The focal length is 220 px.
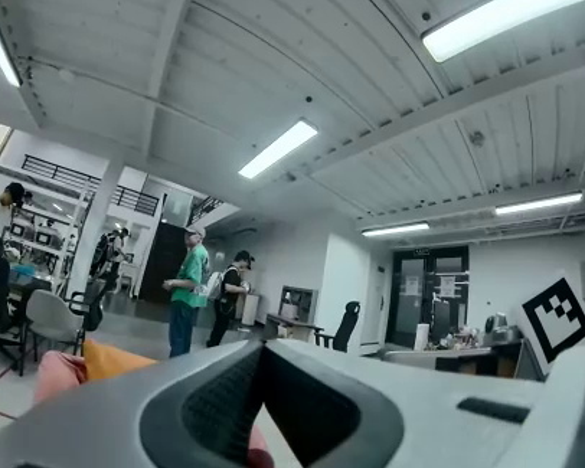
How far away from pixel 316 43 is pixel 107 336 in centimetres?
409.0

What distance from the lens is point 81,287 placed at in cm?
216.0

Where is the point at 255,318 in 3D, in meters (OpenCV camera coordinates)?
(-0.808, 1.941, 4.674)

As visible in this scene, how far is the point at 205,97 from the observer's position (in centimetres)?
187.8

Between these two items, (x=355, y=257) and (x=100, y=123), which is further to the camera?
(x=355, y=257)

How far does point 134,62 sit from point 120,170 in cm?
185.8

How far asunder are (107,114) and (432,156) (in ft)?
13.377

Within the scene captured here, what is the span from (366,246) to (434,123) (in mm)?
3338

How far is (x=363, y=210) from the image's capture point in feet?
13.389

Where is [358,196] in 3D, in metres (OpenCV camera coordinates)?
(1.104, -0.627, 3.595)

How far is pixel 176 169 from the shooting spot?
3.228 meters

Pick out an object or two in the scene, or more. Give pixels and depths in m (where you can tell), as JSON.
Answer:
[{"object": "pillow", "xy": [115, 359], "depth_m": 0.386}, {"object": "armchair", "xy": [54, 320]}]

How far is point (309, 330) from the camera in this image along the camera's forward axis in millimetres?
3450

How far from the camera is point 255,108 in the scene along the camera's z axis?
2018 millimetres

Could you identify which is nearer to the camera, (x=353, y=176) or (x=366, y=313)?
(x=353, y=176)

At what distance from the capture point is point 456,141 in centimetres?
199.3

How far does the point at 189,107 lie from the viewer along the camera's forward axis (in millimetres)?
2012

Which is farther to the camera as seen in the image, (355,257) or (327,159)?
(355,257)
